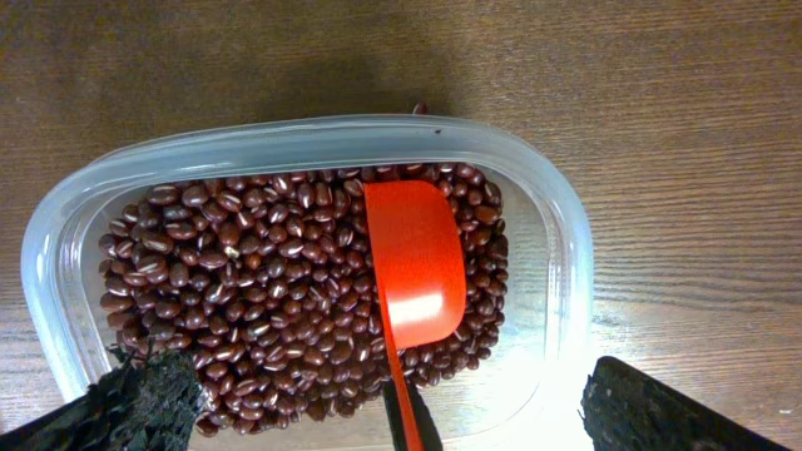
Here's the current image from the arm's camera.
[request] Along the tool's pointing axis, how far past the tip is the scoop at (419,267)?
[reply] Roughly 0.038 m.
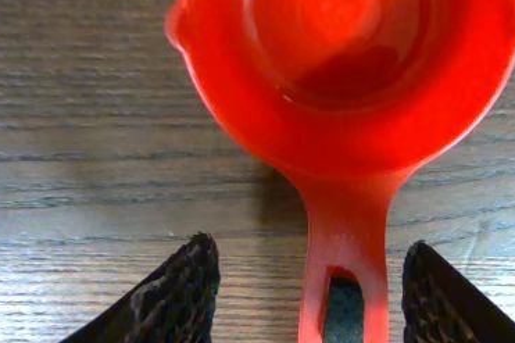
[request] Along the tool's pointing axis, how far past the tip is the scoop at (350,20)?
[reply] Roughly 0.030 m.
